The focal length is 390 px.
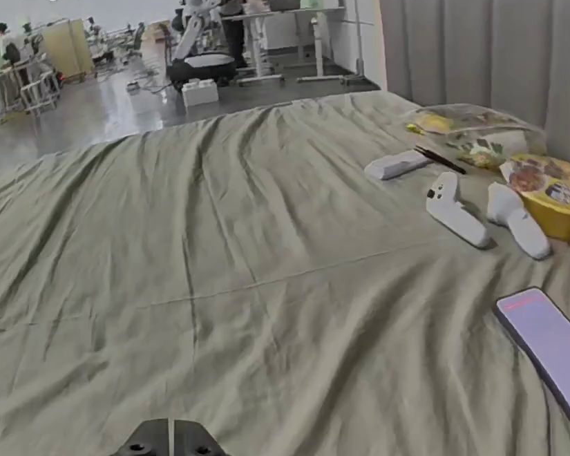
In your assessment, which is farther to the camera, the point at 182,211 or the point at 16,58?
the point at 16,58

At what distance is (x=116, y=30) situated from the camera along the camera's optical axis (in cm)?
620.5

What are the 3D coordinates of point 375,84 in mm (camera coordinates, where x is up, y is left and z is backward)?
(1254, -851, -3364)

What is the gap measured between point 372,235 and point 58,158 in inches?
34.30

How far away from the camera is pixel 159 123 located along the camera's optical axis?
10.435 ft

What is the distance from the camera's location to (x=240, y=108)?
314.1 centimetres

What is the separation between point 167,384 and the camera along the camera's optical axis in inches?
12.93

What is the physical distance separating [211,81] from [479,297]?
346.2 cm

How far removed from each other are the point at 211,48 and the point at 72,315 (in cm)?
409.3

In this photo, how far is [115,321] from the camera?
1.309ft

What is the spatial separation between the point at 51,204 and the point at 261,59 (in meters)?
3.861

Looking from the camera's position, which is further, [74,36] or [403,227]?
[74,36]

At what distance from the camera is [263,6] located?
3.828 metres

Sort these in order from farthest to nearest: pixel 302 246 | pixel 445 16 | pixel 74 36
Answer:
pixel 74 36 → pixel 445 16 → pixel 302 246

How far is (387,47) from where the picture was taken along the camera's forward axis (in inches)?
42.55

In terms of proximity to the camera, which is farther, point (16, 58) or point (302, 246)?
point (16, 58)

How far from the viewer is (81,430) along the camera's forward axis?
27.7cm

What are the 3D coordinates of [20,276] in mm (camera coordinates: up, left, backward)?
(-67, 379, -474)

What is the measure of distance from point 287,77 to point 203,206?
3.749 m

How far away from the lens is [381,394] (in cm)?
31.6

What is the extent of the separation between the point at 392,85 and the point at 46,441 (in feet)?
3.870

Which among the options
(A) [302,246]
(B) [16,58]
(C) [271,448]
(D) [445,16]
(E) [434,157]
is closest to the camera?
(C) [271,448]

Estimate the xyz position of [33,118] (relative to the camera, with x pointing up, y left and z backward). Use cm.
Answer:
(157.9, 329.3, -441.6)
